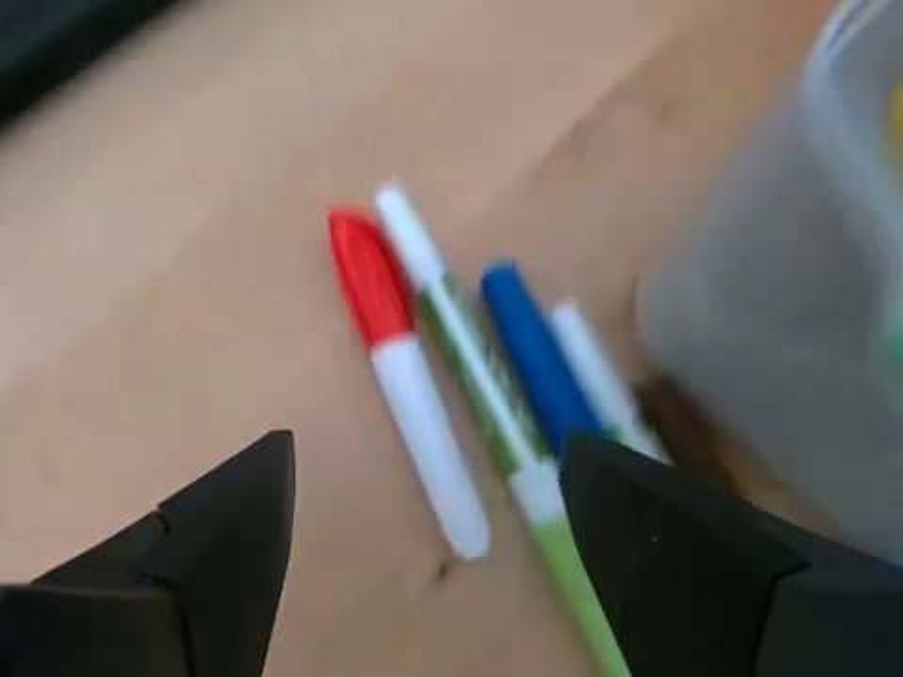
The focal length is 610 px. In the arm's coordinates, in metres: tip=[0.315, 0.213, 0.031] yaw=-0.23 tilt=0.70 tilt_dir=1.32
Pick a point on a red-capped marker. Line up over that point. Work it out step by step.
Red-capped marker: pixel (367, 264)
Spot straight below the gripper: (408, 477)
Error right in the picture ≈ -0.009 m
Error up in the picture ≈ 0.050 m
Picture right, in the arm's axes = (cos(yaw), sin(yaw)) = (cos(-0.23), sin(-0.23)) = (0.974, -0.228)
Picture up, in the arm's axes = (-sin(yaw), cos(yaw)) = (0.228, 0.974)
Move = error right * picture right + error up * picture up = -0.009 * (0.974, -0.228) + 0.050 * (0.228, 0.974) = (0.003, 0.051) m
Goal = tip + move = (0.315, 0.213) + (0.003, 0.051) = (0.318, 0.264) m
Length of the move = sqrt(0.003^2 + 0.051^2) = 0.051 m
Already lined up (within 0.02 m)? 0.051 >= 0.02, so no
